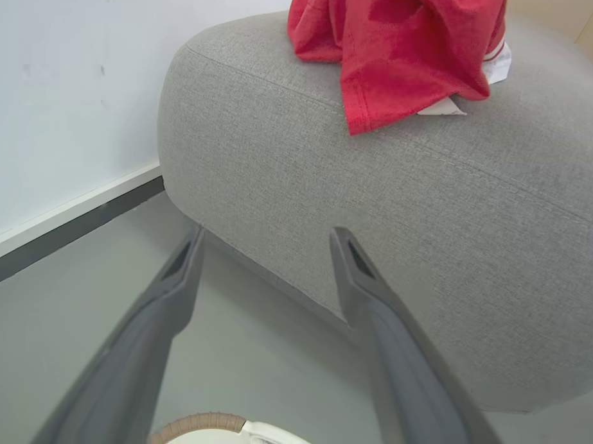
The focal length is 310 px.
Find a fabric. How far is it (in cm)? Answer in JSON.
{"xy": [412, 32], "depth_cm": 22.6}
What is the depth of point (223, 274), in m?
0.524
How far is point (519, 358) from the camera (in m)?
0.260
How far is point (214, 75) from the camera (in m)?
0.328
